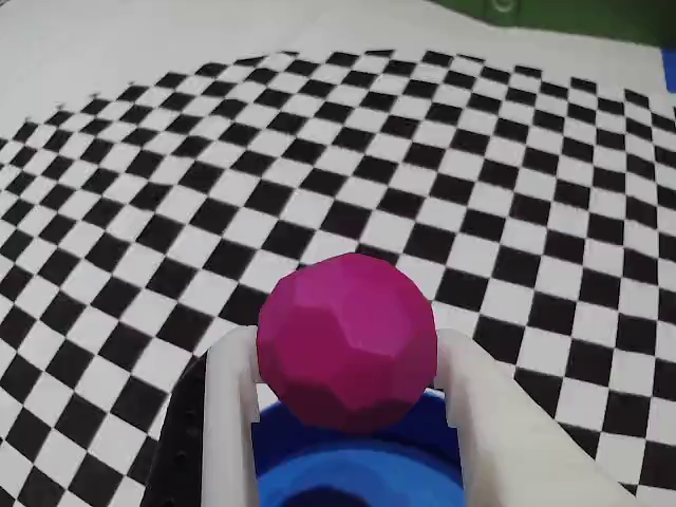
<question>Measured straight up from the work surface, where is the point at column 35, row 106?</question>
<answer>~0.0 cm</answer>
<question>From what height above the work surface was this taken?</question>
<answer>~19.2 cm</answer>
